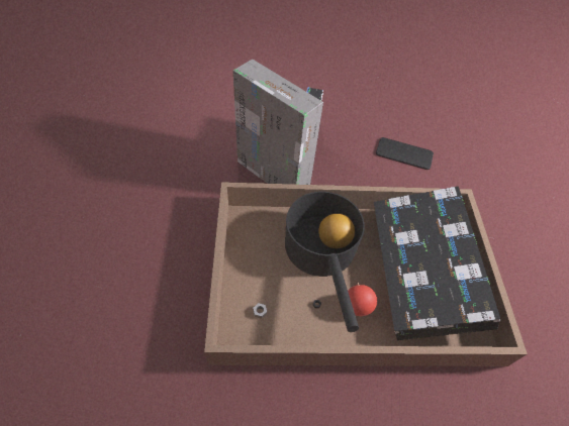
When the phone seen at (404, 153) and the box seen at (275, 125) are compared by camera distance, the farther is the phone.
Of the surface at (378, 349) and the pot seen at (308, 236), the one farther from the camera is the pot seen at (308, 236).
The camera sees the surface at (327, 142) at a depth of 121 cm.
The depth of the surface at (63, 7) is 154 cm.
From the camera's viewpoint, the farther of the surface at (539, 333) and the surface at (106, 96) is the surface at (106, 96).
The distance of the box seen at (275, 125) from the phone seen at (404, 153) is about 44 cm.
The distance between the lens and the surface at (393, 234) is 96 cm.
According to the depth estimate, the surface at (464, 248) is 89 cm from the camera.
